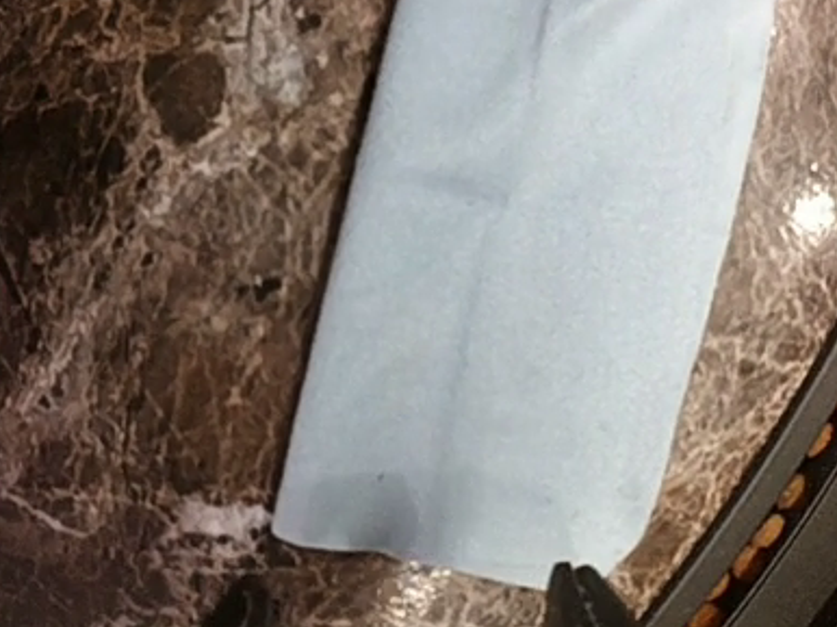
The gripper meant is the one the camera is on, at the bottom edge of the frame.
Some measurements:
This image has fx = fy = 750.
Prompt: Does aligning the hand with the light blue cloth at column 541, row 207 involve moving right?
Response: Yes.

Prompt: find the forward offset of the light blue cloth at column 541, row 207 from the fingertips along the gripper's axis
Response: The light blue cloth at column 541, row 207 is 5.5 centimetres ahead.

